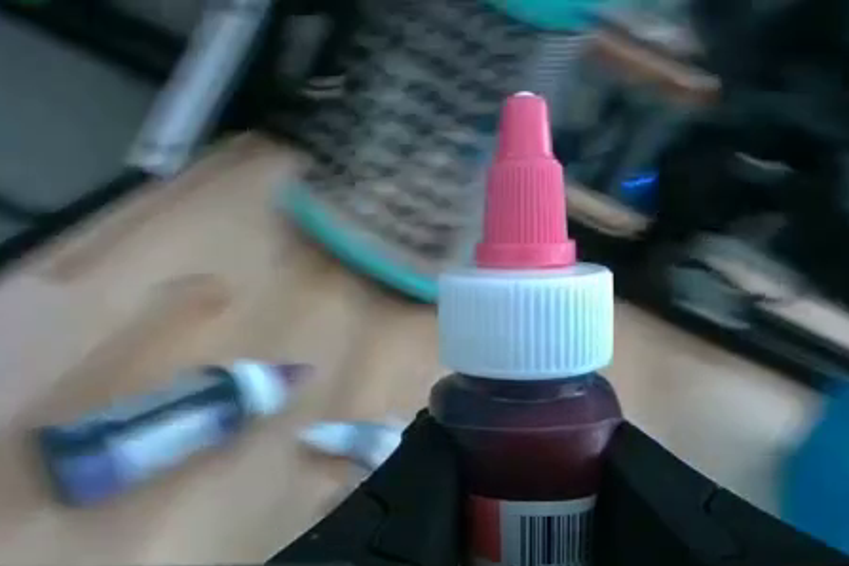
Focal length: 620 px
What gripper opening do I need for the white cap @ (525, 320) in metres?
0.015
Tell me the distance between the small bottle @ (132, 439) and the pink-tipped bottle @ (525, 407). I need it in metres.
0.209
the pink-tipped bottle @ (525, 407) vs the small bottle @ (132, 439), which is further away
small bottle
